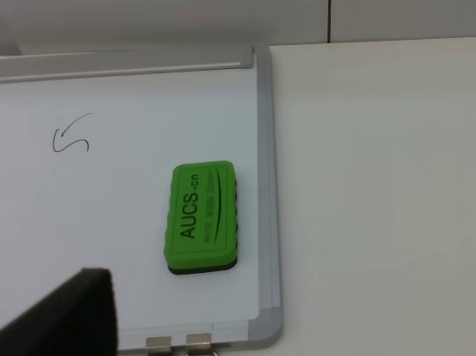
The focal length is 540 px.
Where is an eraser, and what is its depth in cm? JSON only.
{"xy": [201, 216], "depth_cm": 45.4}
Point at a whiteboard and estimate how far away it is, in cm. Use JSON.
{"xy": [88, 223], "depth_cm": 48.6}
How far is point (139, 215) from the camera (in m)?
0.490
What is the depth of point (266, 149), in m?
0.543
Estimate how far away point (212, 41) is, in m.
0.684
